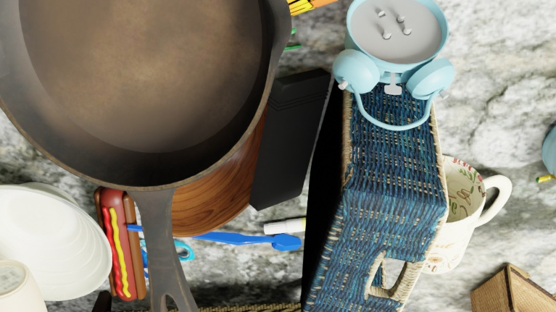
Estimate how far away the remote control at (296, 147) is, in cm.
59.2
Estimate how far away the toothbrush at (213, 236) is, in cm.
69.6
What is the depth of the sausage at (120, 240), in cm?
71.2
